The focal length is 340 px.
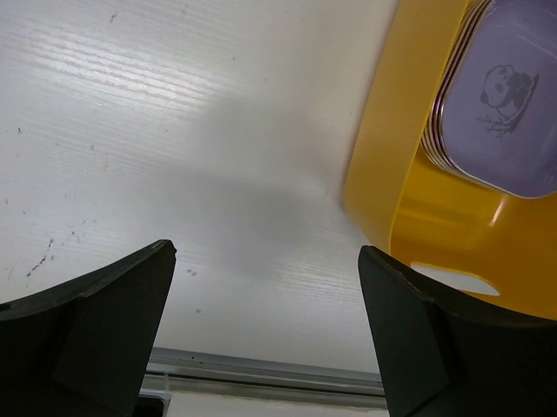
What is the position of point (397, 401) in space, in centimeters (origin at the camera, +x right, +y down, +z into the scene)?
(3.6, 5.7, 10.1)

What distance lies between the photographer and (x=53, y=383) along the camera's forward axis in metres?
0.072

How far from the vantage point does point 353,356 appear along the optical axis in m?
0.370

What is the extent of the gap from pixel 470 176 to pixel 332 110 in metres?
0.126

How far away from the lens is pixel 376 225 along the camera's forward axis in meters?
0.223

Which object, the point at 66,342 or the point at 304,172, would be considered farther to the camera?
the point at 304,172

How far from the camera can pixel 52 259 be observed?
283mm

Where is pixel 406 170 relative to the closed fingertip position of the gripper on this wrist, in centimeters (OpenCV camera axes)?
(7.9, -4.0, 4.5)

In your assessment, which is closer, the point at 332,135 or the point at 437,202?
the point at 332,135

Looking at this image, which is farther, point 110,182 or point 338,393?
point 338,393

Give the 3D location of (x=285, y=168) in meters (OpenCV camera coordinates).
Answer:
(0.006, -0.038, 0.299)

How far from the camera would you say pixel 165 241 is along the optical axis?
14.6 centimetres

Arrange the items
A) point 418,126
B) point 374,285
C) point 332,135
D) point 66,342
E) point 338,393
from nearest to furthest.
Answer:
point 66,342
point 374,285
point 418,126
point 332,135
point 338,393

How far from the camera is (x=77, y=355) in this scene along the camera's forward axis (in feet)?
0.263

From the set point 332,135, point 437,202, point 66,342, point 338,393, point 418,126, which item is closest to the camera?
point 66,342

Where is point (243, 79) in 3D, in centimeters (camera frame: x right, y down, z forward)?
(-2.8, -10.6, 27.3)

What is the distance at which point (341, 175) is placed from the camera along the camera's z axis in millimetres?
311

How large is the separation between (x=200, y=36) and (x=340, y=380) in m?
0.366

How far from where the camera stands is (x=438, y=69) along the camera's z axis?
18.4 cm

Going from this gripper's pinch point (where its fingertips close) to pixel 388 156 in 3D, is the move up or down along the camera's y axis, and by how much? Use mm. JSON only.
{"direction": "up", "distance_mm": 52}

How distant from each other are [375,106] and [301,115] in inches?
2.43

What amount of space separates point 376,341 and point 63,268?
0.273 m

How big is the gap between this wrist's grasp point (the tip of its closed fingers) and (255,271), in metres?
0.176

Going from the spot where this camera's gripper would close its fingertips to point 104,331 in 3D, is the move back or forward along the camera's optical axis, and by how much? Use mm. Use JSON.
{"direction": "back", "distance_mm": 57}

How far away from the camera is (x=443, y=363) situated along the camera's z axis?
73 millimetres

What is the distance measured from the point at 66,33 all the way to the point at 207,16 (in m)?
0.101

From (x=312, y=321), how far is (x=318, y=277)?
5.0 centimetres
